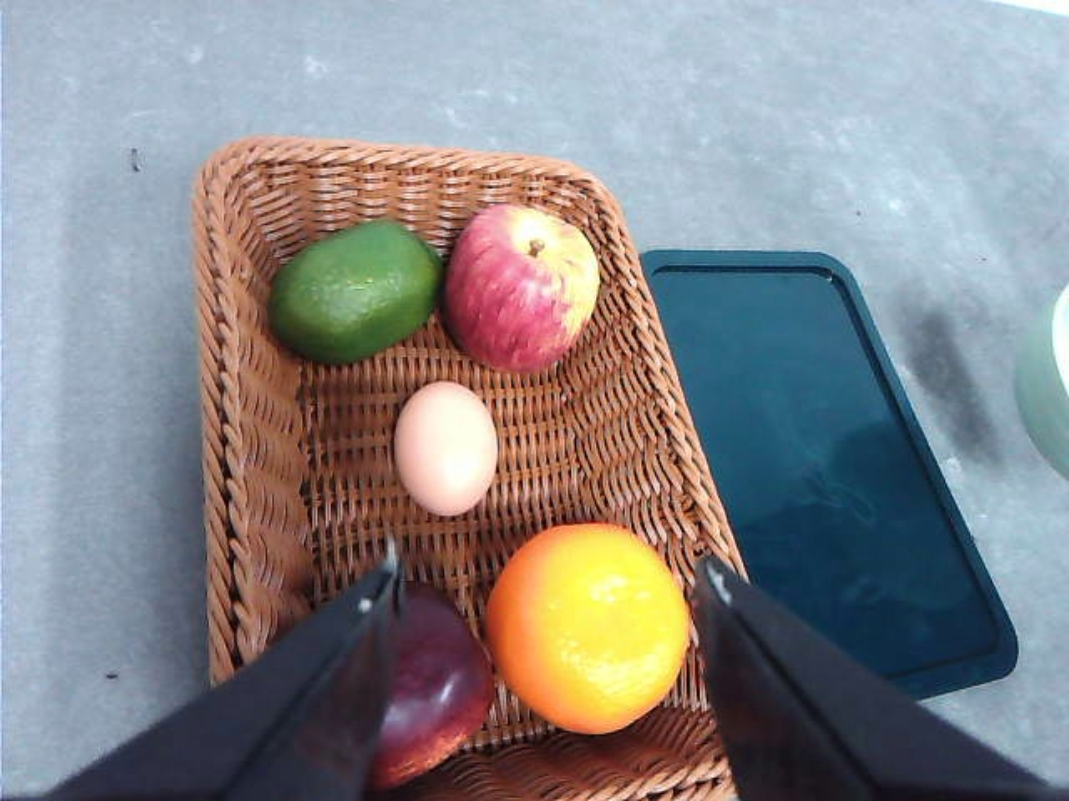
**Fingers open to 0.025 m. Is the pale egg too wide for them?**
yes

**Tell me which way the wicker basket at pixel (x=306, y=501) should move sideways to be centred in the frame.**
right

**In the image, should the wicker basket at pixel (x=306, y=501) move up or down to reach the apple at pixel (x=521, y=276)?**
up

